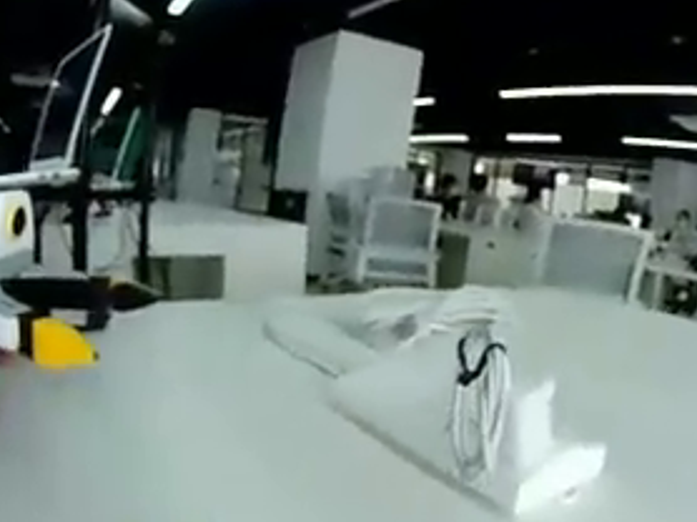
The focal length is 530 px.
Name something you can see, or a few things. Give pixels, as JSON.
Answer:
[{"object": "looped cable", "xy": [477, 402]}]

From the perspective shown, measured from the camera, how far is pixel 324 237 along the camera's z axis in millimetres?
4756

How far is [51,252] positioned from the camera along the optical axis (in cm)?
172.0

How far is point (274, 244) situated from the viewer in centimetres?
236.9

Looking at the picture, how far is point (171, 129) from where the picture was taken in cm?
592.1

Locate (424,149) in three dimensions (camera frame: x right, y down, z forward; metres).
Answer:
(0.766, -1.176, 5.466)

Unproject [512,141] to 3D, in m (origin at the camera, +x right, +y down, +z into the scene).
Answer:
(1.560, -1.196, 4.948)

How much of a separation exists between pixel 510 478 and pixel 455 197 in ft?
15.661

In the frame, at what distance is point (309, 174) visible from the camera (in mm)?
4839

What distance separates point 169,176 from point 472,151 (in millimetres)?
3443

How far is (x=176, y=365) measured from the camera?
49.4 centimetres

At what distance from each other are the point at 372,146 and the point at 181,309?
14.341ft

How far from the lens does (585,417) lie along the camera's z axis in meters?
0.407

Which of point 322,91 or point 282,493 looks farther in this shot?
point 322,91

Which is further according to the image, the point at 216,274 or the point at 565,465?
the point at 216,274

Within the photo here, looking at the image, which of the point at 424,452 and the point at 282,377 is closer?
the point at 424,452

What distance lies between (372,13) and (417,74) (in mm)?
782

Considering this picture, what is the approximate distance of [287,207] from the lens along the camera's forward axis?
505.7cm
